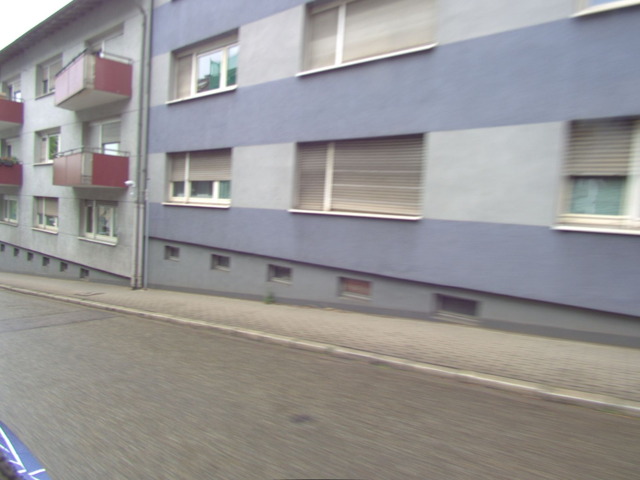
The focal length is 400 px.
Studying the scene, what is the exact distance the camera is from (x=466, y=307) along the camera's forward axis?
21.2 ft

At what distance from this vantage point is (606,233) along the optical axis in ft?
17.0

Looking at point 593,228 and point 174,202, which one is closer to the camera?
point 593,228

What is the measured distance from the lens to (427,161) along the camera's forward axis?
667 centimetres

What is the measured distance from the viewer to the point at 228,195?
10.6 m

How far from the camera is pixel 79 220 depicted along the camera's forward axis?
14882mm

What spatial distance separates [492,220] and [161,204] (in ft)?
29.6

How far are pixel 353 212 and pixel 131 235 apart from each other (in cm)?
809

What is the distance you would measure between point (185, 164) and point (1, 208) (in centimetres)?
1635

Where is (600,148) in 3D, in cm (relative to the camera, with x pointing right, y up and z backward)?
(377, 119, -535)

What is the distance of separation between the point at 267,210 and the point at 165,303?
11.5 feet

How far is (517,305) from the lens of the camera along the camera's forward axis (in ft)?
19.3

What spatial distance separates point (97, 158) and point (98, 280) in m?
4.34

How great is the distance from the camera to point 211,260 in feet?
34.0

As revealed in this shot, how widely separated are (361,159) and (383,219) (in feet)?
4.31

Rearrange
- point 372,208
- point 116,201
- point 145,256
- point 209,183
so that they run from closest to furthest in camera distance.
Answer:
point 372,208 < point 209,183 < point 145,256 < point 116,201

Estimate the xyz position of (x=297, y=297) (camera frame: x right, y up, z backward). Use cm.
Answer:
(-49, -118, -851)

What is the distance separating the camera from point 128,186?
11.3 m

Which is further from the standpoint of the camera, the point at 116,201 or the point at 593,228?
the point at 116,201

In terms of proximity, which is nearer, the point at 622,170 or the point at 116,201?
the point at 622,170

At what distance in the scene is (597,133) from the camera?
536 cm

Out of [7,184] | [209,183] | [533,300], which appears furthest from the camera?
[7,184]

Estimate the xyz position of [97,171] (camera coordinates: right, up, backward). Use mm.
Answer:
(-6702, 2016, -12056)
